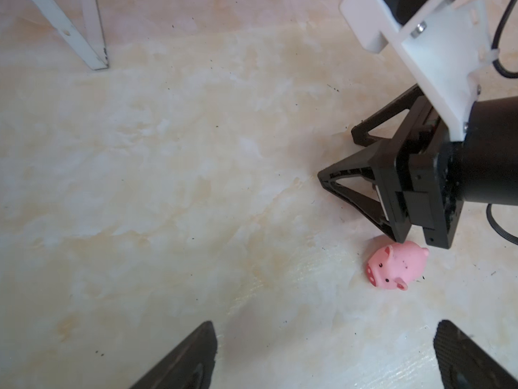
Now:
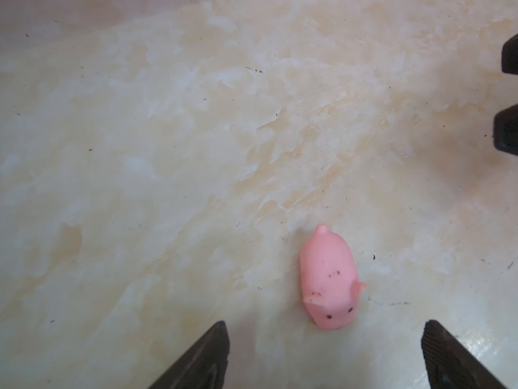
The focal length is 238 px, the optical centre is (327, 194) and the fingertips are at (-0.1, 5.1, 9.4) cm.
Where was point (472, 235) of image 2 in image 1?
[471, 246]
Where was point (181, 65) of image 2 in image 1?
[281, 73]
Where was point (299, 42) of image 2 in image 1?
[369, 71]
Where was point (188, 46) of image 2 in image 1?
[287, 58]
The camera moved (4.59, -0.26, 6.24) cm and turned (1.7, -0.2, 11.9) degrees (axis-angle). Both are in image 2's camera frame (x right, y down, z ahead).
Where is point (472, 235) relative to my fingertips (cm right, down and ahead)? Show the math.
In image 1: (471, 246)
Lens distortion: small, but non-square pixels can throw off triangulation
Depth by eye: about 16.5 cm
Right of the camera: about 10.1 cm
Down from the camera: about 2.6 cm
From the fingertips = (right, down, depth) - fingertips = (10.1, 2.6, 16.5) - (-0.1, 5.1, 9.4) = (10.2, -2.5, 7.1) cm
Between the fingers? no
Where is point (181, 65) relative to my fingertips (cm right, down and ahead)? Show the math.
In image 1: (281, 73)
Lens distortion: small
Corrected for the turn = (281, 73) rotated by (-1.7, 0.2, -11.9) degrees = (260, 94)
Parallax in x = 260 - 181 = 79 px
Pixels from centre = 260 - 327 = -67 px
Depth = (focal length * move right - pixels from centre * move ahead) / parallax = (238 * 4.59 - (-67) * 6.24) / 79 = (1092.42 - (-418.08)) / 79 = 1510.5 / 79 = 19.1 cm
Right of the camera: about -11.6 cm
Down from the camera: about -9.7 cm
From the fingertips = (right, down, depth) - fingertips = (-11.6, -9.7, 19.1) - (-0.1, 5.1, 9.4) = (-11.5, -14.8, 9.7) cm
Between the fingers? no
